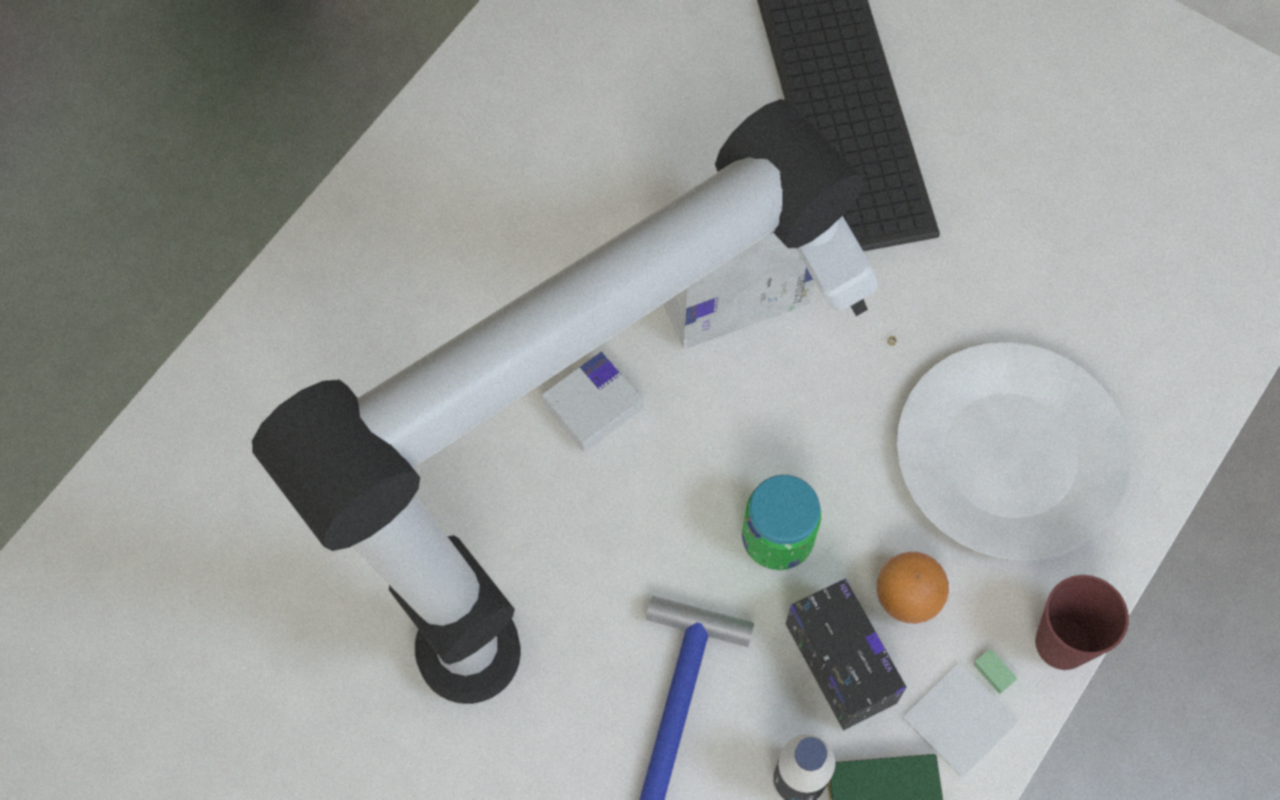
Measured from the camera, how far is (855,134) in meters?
2.072

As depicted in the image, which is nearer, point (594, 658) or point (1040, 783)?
point (594, 658)

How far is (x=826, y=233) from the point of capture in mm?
1524

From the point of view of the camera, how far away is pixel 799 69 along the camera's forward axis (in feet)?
6.912

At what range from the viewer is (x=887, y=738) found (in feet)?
5.955

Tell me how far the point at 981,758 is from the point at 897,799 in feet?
0.342

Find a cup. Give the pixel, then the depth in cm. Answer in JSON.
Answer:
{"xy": [1081, 622], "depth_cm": 185.2}

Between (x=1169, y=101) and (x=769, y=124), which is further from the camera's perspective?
(x=1169, y=101)

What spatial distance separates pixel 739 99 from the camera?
6.923 ft

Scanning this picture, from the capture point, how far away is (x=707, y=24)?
2151 millimetres

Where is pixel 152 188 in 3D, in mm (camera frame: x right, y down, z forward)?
(-795, -345, 2897)

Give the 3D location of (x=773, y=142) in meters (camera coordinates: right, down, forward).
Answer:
(0.105, -0.203, 1.400)

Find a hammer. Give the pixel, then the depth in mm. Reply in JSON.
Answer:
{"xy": [684, 679], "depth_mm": 1812}

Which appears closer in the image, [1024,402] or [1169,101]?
[1024,402]

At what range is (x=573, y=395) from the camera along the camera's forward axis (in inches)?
75.99

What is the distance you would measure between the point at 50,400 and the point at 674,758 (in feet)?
4.588

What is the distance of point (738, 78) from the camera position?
6.960 ft

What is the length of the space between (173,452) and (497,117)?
1.783 ft

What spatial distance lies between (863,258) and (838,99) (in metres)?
0.606
